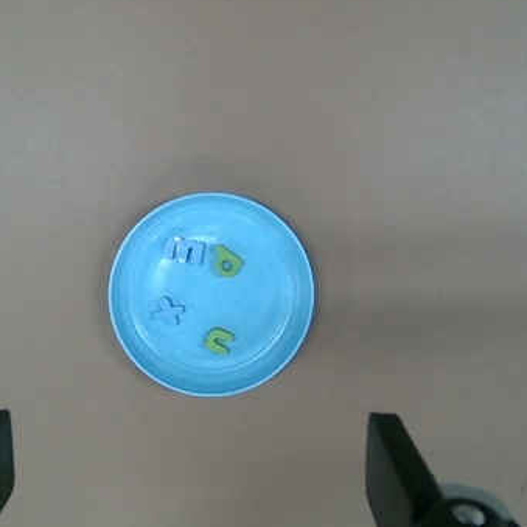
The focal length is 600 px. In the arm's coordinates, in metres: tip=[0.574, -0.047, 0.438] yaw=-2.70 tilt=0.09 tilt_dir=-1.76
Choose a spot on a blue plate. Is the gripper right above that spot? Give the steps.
Blue plate: pixel (210, 283)
Going straight down, the gripper lands at: (194, 276)
Error right in the picture: about 0.017 m
Error up in the picture: about -0.007 m
Picture right, in the arm's axes = (cos(yaw), sin(yaw)) = (cos(-2.70), sin(-2.70)) = (-0.904, -0.427)
Picture up, in the arm's axes = (-sin(yaw), cos(yaw)) = (0.427, -0.904)
Move = error right * picture right + error up * picture up = 0.017 * (-0.904, -0.427) + (-0.007) * (0.427, -0.904) = (-0.018, -0.001) m
Target = tip + move = (0.574, -0.047) + (-0.018, -0.001) = (0.556, -0.048) m
Length of the move = sqrt((-0.018)^2 + (-0.001)^2) = 0.018 m
Lined up (within 0.02 m)? 0.018 < 0.02, so yes
